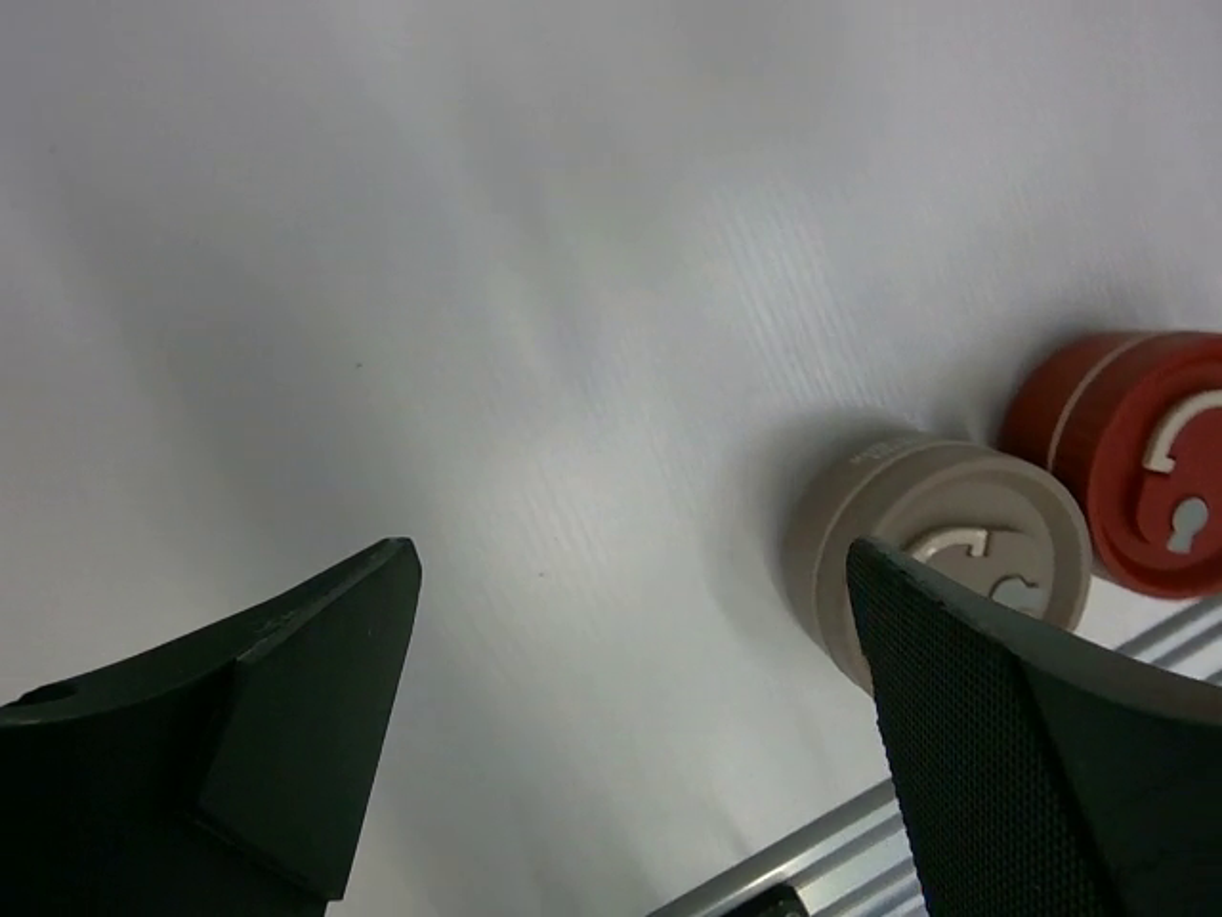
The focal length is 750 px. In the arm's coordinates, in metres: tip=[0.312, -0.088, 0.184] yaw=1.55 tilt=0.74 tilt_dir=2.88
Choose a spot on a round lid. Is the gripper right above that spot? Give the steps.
Round lid: at (1117, 411)
Spot straight below the gripper: (544, 444)
Error right in the picture ≈ 0.226 m
Error up in the picture ≈ 0.013 m
Picture right, in the arm's axes = (cos(yaw), sin(yaw)) = (cos(1.55), sin(1.55)) = (0.021, 1.000)
Picture up, in the arm's axes = (-sin(yaw), cos(yaw)) = (-1.000, 0.021)
Move = error right · picture right + error up · picture up = 0.226 · (0.021, 1.000) + 0.013 · (-1.000, 0.021) = (-0.008, 0.226) m
Goal = tip + move = (0.312, -0.088) + (-0.008, 0.226) = (0.304, 0.138) m
Length of the move = √((-0.008)² + 0.226²) = 0.226 m
Lined up (within 0.02 m)? 0.226 ≥ 0.02, so no
